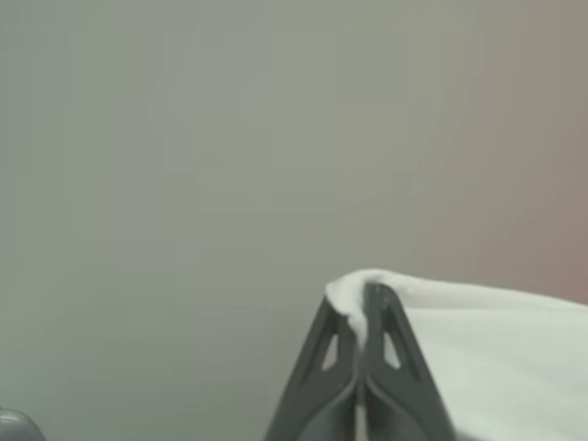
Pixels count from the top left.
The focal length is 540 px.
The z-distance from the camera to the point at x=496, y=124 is 11.7in.
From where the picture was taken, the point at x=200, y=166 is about 13.0in away.
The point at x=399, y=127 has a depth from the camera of 12.0in.
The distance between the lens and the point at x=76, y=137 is 13.0in.
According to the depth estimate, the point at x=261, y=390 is 16.7in from the camera.
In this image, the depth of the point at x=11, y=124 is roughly 13.0in.
